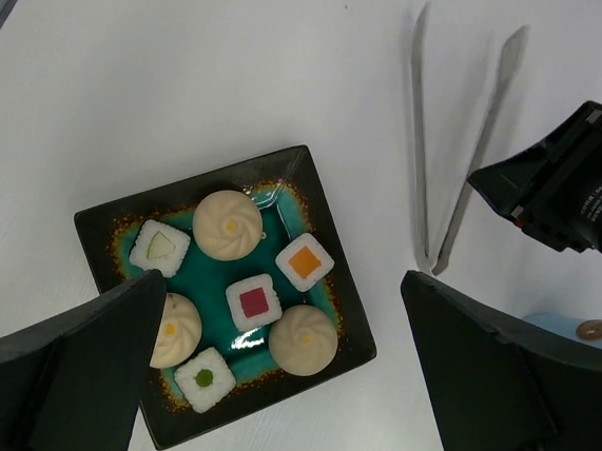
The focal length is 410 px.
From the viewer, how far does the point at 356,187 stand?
409mm

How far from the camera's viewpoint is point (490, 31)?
464 millimetres

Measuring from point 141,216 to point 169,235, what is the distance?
34 mm

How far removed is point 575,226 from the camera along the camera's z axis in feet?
0.952

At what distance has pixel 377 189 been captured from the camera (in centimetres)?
41.4

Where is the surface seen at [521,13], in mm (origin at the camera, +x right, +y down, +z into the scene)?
(254, -245, 477)

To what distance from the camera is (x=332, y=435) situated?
1.249 ft

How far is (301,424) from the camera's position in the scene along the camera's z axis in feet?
1.230

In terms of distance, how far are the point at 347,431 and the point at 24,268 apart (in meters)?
0.321

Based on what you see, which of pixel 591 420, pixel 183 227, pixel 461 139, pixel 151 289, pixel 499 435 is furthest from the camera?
pixel 461 139

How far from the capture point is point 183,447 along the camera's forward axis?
35.0 cm

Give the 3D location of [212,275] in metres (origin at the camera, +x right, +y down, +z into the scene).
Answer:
(-0.078, 0.044, 0.358)

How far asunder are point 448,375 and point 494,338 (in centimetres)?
2.9

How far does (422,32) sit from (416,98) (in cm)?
7.6

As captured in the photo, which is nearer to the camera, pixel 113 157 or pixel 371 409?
pixel 113 157

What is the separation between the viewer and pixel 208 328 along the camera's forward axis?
35.2 cm

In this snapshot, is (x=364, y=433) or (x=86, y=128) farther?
(x=364, y=433)

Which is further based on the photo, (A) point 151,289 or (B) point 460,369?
(A) point 151,289

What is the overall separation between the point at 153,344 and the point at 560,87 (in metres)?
0.529

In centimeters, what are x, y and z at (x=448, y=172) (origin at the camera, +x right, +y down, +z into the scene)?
(15.5, -5.6, 43.4)

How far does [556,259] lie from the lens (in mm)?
455

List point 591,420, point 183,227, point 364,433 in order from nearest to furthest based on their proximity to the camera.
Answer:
point 591,420 → point 183,227 → point 364,433

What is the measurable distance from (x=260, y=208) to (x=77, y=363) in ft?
0.949
